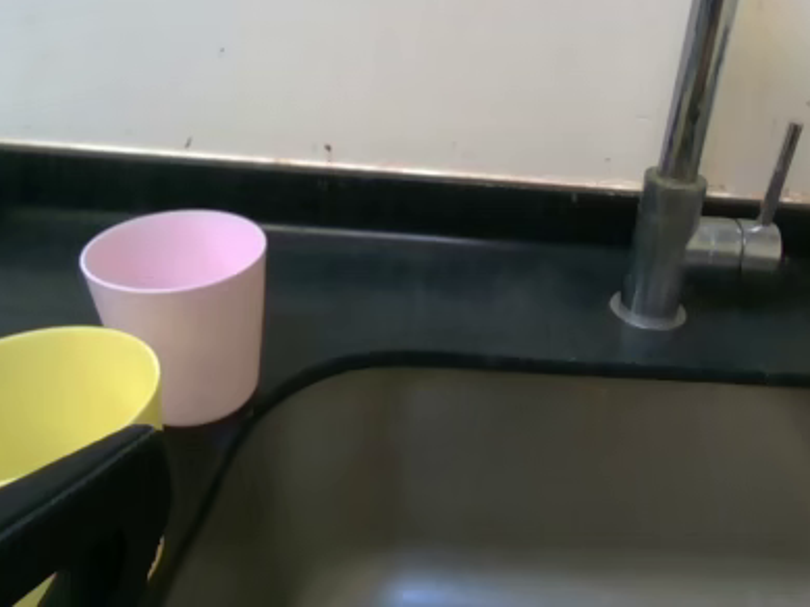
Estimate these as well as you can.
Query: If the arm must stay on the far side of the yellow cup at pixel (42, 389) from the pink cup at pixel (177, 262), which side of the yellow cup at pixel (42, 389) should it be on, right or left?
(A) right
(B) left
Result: (B)
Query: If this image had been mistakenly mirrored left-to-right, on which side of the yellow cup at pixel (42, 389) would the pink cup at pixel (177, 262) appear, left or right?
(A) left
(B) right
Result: (A)
